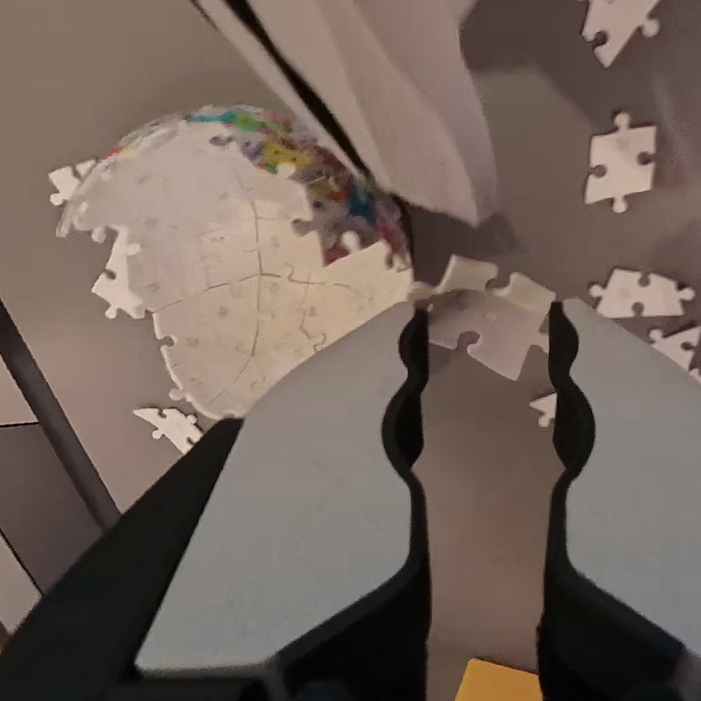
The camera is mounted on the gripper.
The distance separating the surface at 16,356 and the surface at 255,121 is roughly 28.9 centimeters.
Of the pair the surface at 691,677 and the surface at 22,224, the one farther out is the surface at 22,224.
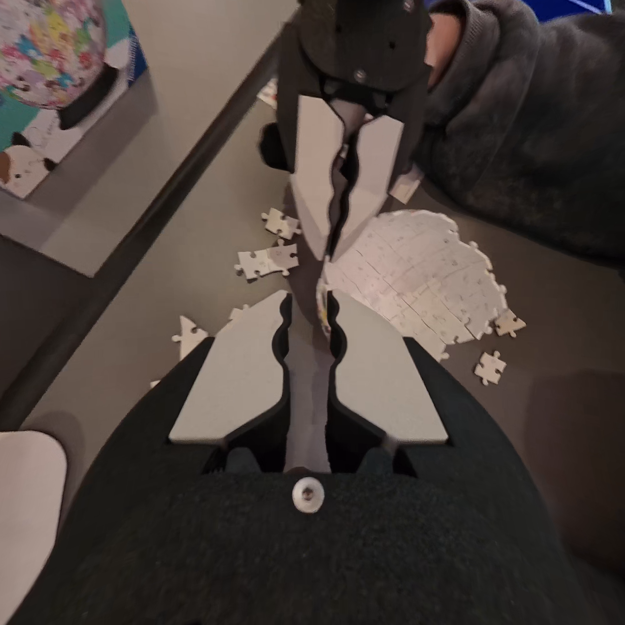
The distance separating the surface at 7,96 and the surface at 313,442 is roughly 35.6 centimeters.
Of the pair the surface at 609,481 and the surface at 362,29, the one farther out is the surface at 609,481.
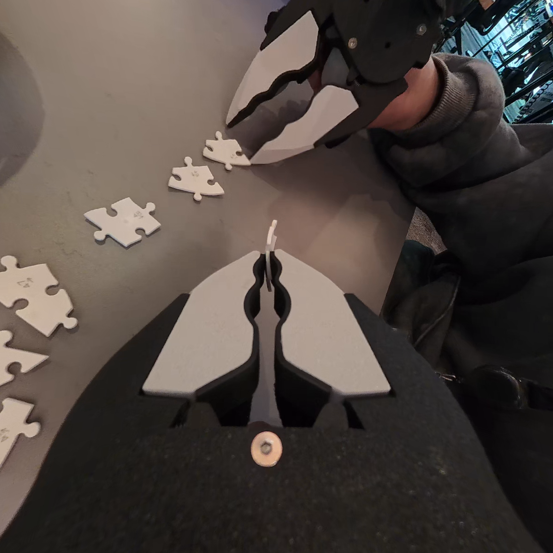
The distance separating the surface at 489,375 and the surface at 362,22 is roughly 30.3 centimeters.
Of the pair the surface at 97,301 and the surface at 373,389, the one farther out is the surface at 97,301.
